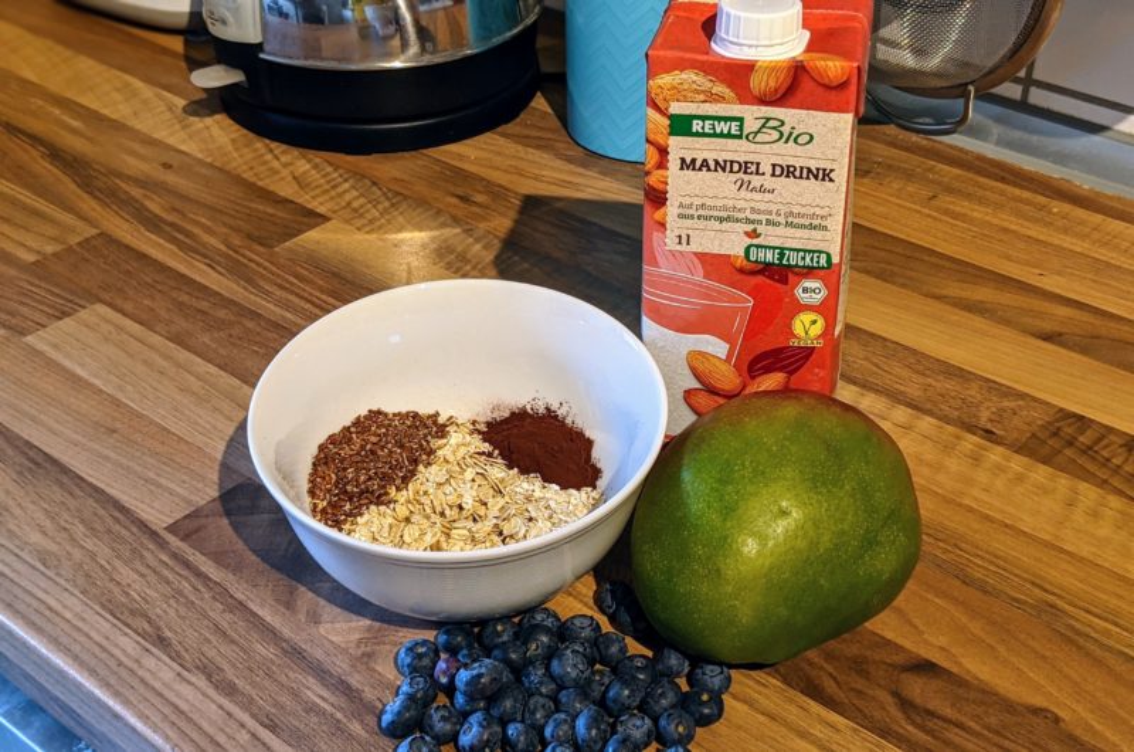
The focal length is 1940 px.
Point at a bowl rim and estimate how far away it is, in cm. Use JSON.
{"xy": [478, 554], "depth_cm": 62.5}
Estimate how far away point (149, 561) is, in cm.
70.3
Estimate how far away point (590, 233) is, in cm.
86.6
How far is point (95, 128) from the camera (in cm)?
95.9
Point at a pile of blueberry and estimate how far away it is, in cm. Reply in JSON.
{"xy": [546, 690], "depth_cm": 64.0}
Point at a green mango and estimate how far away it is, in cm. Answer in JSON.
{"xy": [773, 528], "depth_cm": 62.0}
